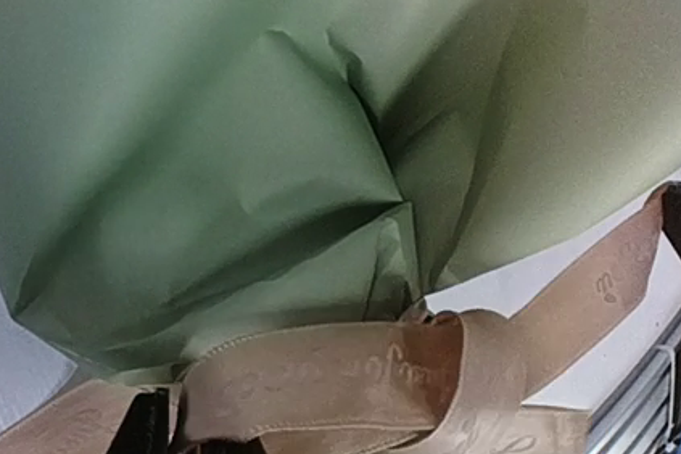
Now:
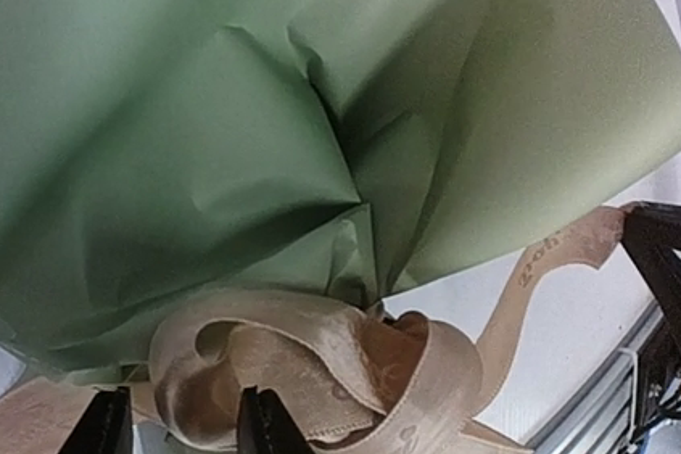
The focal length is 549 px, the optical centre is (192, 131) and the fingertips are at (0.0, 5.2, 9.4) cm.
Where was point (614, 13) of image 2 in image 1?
[644, 6]
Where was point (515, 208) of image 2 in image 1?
[555, 203]
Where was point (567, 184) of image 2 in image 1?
[605, 177]
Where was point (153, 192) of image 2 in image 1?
[201, 195]
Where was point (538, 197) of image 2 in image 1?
[577, 190]
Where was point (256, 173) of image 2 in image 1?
[300, 174]
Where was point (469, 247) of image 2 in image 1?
[509, 242]
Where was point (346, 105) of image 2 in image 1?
[386, 105]
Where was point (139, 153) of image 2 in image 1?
[186, 157]
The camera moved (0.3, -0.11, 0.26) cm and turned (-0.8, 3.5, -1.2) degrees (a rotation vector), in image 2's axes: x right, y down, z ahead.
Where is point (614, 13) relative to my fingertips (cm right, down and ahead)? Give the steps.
In image 1: (644, 6)
Lens distortion: too large to triangulate
Estimated depth ~ 9.4 cm
Right of the camera ~ 9.3 cm
Down from the camera ~ -2.6 cm
Offset = (right, down, depth) - fingertips = (9.3, -2.6, 9.4) - (0.0, 5.2, 9.4) = (9.3, -7.8, 0.0) cm
Would the fingertips close on that exact spot? no
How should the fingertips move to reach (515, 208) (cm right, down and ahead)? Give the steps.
In image 1: (555, 203)
Lens distortion: too large to triangulate
Estimated depth ~ 11.0 cm
Right of the camera ~ 7.4 cm
Down from the camera ~ 1.8 cm
Offset = (right, down, depth) - fingertips = (7.4, 1.8, 11.0) - (0.0, 5.2, 9.4) = (7.4, -3.4, 1.6) cm
Would the fingertips close on that exact spot? no
